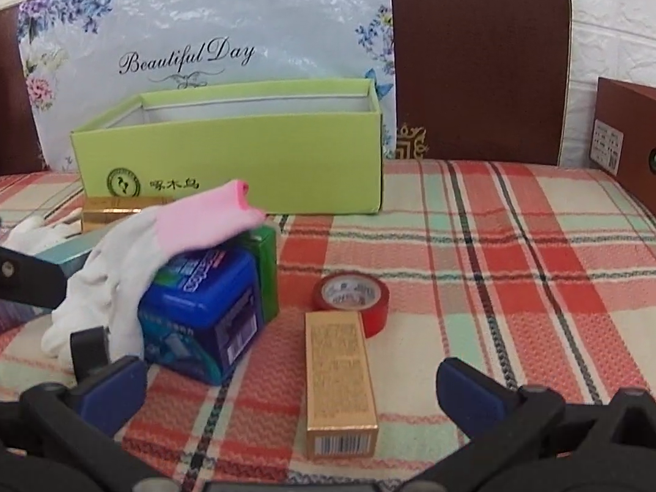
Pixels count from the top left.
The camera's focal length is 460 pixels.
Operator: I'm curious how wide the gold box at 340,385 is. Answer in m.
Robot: Roughly 0.030 meters.
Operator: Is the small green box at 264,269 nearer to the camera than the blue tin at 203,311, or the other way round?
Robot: That would be the blue tin.
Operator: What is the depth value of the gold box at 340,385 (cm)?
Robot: The camera is 20.1 centimeters from the gold box at 340,385.
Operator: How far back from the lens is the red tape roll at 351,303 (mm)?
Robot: Looks like 263 millimeters.
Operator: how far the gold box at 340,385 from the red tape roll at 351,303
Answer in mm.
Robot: My estimate is 70 millimeters.
